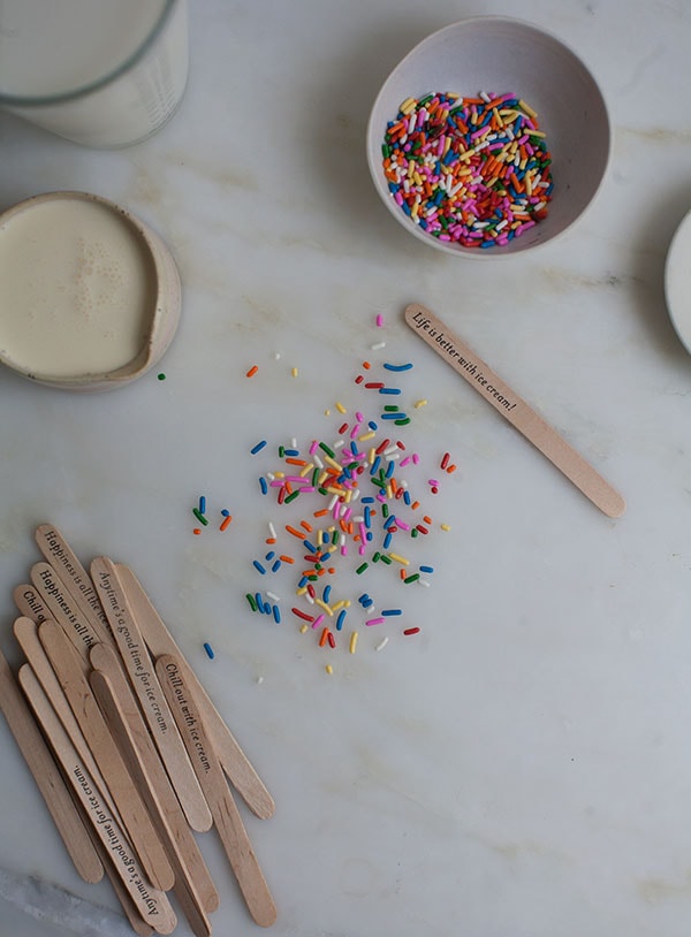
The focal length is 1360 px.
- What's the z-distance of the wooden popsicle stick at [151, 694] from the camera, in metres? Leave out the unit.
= 0.516
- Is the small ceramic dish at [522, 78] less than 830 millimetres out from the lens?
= Yes
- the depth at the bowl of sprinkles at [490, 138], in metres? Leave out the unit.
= 0.509
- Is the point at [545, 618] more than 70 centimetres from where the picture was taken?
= No
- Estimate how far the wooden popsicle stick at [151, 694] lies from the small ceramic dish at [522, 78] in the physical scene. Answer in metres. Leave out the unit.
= 0.271
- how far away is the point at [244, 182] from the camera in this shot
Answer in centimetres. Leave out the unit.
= 52.1
